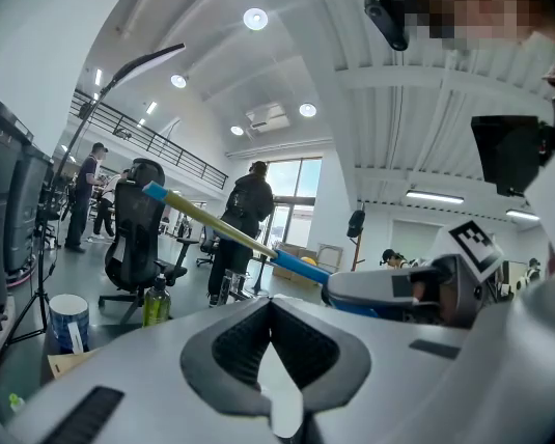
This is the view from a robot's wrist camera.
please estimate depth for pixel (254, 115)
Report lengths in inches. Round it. 189 inches.
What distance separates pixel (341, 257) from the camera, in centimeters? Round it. 425 centimeters.
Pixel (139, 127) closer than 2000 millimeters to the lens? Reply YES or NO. NO.
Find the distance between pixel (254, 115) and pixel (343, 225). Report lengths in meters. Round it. 4.71 meters.
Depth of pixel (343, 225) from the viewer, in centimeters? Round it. 443 centimeters.
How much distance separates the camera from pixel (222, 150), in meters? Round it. 6.38 meters.
